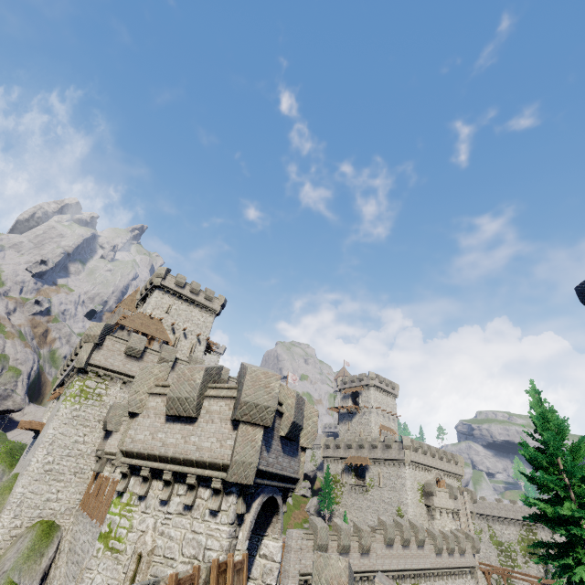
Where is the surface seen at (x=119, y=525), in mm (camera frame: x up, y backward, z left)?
(-7972, -10023, 5936)

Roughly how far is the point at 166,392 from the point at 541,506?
20644 millimetres

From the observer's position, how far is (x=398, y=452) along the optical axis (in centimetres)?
5138

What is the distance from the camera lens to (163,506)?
9.89 meters

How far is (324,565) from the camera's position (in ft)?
36.6

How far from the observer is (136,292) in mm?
54688

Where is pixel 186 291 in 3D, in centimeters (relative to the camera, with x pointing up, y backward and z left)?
(21, -4541, 1653)

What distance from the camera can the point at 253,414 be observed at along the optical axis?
33.2 feet

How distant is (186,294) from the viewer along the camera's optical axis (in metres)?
45.1

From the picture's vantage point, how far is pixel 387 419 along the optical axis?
223 feet

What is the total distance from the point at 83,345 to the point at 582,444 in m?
36.4

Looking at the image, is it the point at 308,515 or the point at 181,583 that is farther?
the point at 308,515

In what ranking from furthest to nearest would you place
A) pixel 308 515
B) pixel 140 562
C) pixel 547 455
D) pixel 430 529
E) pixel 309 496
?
pixel 309 496, pixel 308 515, pixel 430 529, pixel 547 455, pixel 140 562

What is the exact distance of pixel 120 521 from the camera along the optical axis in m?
10.1

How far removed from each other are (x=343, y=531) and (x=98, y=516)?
2055 cm

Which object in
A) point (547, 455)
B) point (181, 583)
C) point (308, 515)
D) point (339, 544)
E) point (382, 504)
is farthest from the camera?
point (308, 515)

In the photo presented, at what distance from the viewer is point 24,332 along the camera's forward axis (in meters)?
79.4

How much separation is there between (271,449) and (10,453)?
144 feet

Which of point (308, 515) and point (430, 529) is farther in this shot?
point (308, 515)

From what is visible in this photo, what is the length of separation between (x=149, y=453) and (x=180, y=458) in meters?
1.39

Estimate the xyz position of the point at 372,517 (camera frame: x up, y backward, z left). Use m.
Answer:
(-38.59, -50.09, -13.70)

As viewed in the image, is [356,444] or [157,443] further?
[356,444]

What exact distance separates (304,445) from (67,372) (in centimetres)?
2812
